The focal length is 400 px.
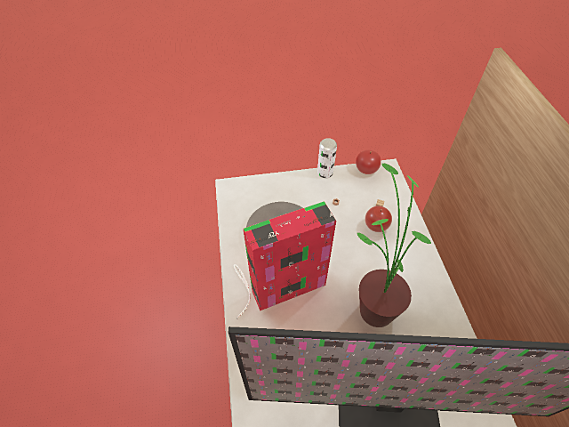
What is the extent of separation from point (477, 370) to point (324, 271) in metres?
0.469

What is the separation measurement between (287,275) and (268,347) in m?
0.389

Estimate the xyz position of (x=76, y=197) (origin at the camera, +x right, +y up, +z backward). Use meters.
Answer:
(-1.083, 0.081, -2.103)

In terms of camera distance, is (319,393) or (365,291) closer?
(319,393)

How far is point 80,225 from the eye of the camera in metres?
1.996

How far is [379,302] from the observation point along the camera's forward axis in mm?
948

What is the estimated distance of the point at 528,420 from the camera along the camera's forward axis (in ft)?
3.819

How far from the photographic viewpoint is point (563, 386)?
65.3cm

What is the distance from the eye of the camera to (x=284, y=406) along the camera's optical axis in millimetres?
915

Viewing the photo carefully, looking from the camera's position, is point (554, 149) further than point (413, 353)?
Yes

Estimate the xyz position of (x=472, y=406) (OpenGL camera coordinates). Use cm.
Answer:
(36.3, -37.2, -78.1)

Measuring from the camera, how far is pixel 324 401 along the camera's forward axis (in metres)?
0.814

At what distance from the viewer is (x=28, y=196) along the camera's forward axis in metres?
2.111

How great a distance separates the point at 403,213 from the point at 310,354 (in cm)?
76.1

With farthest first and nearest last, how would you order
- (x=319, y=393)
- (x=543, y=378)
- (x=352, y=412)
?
(x=352, y=412) → (x=319, y=393) → (x=543, y=378)

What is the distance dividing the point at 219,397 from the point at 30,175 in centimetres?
159.8

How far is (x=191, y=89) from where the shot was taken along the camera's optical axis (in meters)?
2.663

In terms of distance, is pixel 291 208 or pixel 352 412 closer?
pixel 352 412

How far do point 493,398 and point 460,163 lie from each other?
0.826m

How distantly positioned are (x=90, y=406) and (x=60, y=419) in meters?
0.106

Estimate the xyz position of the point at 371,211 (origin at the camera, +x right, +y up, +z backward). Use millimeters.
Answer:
(251, 6, -1171)

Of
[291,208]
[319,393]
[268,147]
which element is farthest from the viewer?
[268,147]

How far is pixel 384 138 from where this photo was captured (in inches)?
93.38
